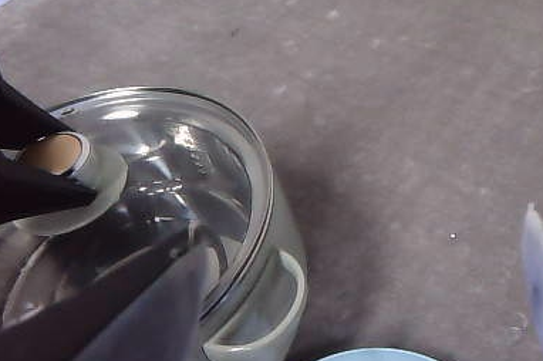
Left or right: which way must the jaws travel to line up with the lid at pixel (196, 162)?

left

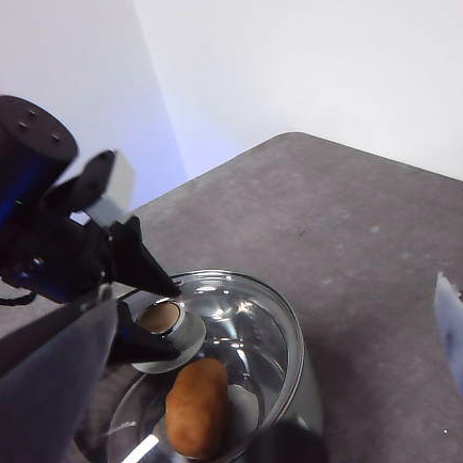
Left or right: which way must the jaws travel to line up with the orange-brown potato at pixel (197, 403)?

left

